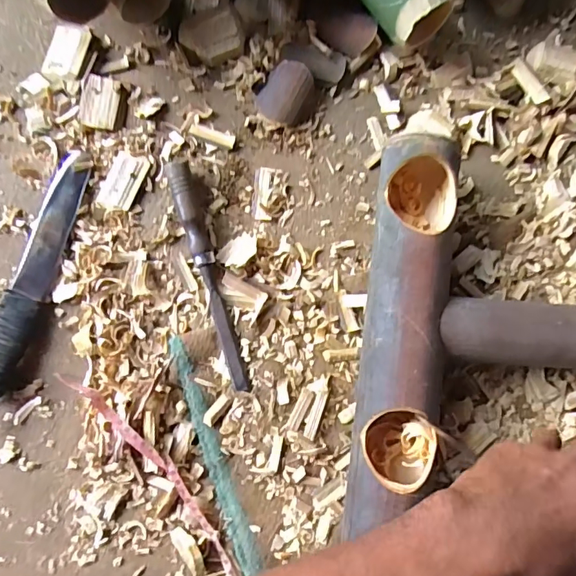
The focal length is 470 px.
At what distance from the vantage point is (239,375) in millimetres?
465

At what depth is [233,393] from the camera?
0.467m

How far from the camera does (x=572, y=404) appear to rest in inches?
18.55

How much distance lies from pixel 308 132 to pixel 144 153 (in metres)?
0.174

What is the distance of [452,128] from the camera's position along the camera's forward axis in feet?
1.643

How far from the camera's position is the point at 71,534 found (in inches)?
17.68

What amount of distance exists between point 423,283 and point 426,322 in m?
0.034

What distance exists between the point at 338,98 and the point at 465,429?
37.0 cm

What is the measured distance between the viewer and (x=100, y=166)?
0.488 m

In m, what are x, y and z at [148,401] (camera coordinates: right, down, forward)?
(-0.134, 0.110, 0.456)

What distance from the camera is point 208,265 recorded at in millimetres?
473

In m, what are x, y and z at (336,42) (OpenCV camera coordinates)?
(0.052, -0.264, 0.508)

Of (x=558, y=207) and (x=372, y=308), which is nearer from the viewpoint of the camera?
(x=372, y=308)

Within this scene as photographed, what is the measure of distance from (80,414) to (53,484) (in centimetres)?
6.9

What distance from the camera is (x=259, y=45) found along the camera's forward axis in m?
0.508

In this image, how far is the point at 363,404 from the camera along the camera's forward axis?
0.421 metres

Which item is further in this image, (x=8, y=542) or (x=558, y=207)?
(x=558, y=207)

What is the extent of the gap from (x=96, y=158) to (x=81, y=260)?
107 millimetres

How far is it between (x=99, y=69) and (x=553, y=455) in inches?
21.07

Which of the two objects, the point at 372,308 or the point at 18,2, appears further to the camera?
the point at 18,2

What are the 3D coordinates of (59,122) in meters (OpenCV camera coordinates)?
(-0.237, -0.172, 0.489)
